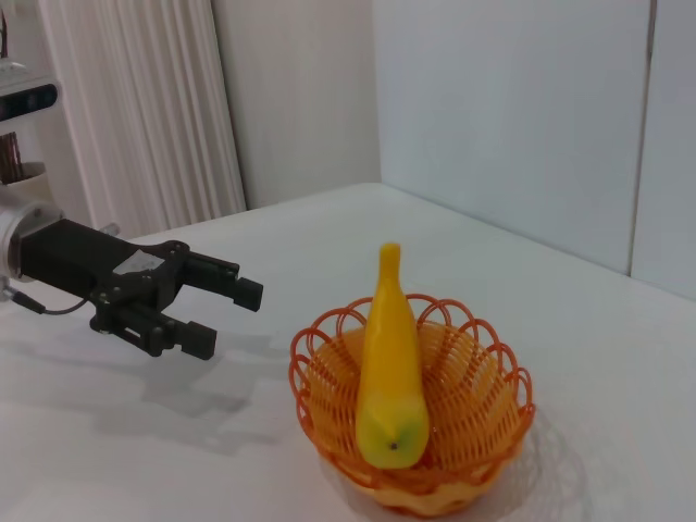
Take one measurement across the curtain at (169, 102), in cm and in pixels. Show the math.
Physical size ≈ 40.2 cm
Edges: (67, 121), (225, 93)
Size in the image = √((225 - 67)² + (121 - 93)²) = 160 px
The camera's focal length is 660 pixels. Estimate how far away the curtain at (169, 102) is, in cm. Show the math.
Distance = focal length · physical size / size in the image = 660 · 40.2 / 160 = 165.8 cm
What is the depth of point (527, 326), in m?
0.486
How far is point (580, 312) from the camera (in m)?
0.499
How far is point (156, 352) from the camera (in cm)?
37.3
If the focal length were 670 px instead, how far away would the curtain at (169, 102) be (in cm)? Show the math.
Distance = focal length · physical size / size in the image = 670 · 40.2 / 160 = 168.3 cm
